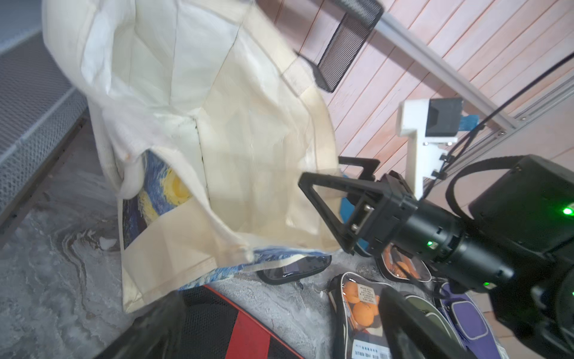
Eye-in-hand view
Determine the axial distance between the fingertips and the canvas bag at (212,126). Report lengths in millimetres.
Approximately 303 millimetres.

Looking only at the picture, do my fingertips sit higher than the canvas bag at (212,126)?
No.

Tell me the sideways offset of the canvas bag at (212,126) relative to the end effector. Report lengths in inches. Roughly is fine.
Close to 5 inches to the left.

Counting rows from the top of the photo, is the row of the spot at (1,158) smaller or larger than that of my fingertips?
The row number is smaller for the spot at (1,158).

